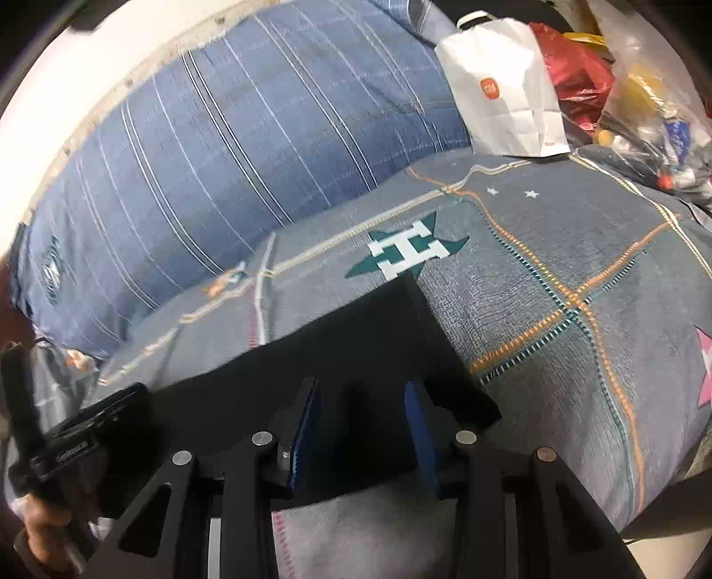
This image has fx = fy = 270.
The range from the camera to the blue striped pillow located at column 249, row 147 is 0.346 meters.
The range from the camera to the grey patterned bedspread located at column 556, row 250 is 0.172 meters.
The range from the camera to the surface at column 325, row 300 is 0.226 meters.
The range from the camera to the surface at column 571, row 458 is 0.097 meters.
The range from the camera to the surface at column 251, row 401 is 0.168 meters.
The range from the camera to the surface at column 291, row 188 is 0.388 meters.
